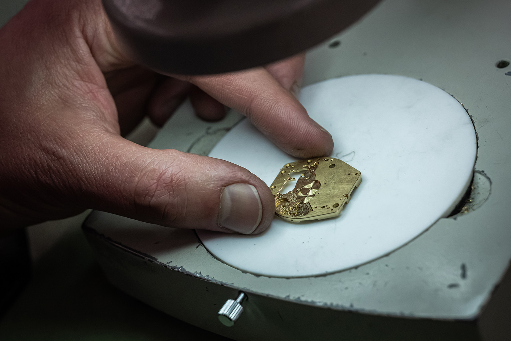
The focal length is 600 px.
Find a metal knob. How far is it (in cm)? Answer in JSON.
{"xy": [232, 310], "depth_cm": 19.1}
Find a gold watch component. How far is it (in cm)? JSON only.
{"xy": [313, 188], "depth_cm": 21.4}
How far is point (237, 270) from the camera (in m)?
0.20
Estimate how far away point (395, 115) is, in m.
0.23
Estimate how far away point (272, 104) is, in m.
0.24
